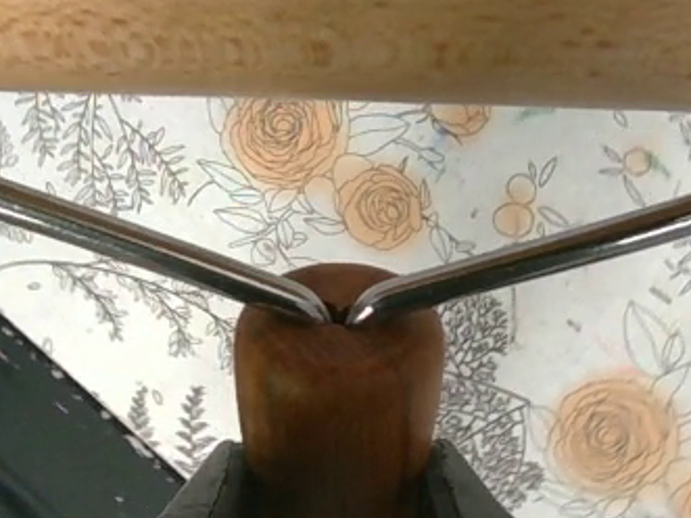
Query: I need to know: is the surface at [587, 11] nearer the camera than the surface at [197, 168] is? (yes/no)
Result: yes
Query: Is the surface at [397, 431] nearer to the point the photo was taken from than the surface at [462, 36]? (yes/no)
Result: no
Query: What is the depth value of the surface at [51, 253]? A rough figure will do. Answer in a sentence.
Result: As far as I can tell, the surface at [51, 253] is 0.31 m from the camera.
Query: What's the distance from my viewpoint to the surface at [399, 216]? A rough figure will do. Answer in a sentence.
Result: The camera is separated from the surface at [399, 216] by 0.30 m.
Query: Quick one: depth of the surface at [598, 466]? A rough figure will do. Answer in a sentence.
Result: The camera is separated from the surface at [598, 466] by 0.29 m.
